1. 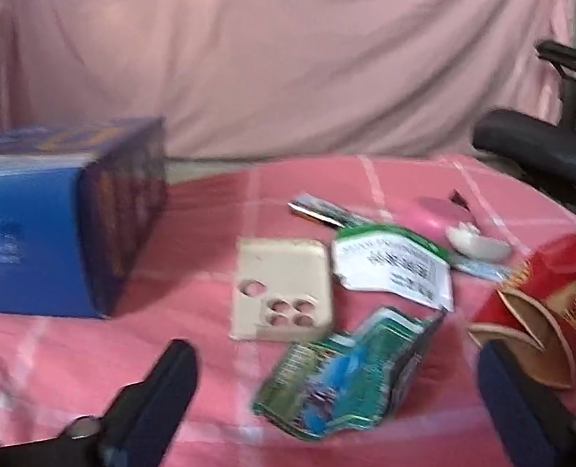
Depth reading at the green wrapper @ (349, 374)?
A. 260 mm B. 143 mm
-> B
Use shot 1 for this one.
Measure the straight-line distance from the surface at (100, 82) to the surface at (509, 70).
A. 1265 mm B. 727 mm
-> A
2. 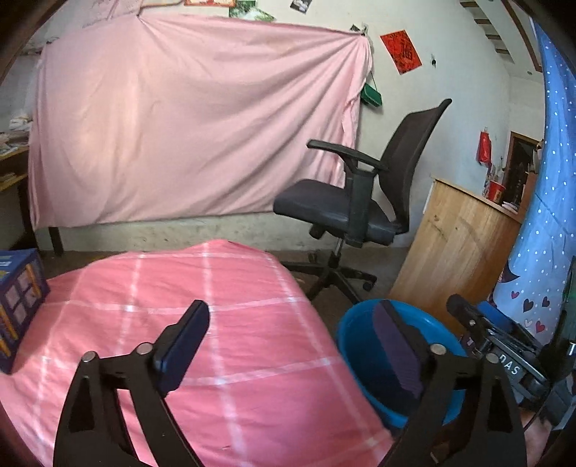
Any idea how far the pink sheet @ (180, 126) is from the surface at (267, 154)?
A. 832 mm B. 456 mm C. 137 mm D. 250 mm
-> B
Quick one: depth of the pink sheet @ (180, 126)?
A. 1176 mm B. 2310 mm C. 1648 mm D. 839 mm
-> D
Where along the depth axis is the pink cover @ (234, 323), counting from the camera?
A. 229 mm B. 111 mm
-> A
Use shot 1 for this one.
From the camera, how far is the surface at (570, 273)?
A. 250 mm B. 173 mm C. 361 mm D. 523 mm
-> B
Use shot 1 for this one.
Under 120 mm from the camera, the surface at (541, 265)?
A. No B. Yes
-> A
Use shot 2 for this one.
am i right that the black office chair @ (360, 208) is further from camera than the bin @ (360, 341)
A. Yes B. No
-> A
